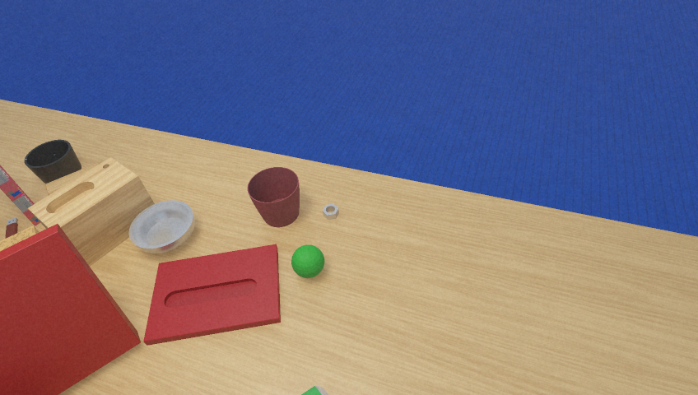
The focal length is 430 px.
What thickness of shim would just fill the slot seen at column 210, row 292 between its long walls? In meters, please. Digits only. 0.023
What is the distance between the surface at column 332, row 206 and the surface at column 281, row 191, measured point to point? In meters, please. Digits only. 0.079
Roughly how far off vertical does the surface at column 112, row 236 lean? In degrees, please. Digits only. 0
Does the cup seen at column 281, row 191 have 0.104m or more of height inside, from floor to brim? No
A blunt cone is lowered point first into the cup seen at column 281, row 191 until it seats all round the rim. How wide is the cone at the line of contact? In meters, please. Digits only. 0.065
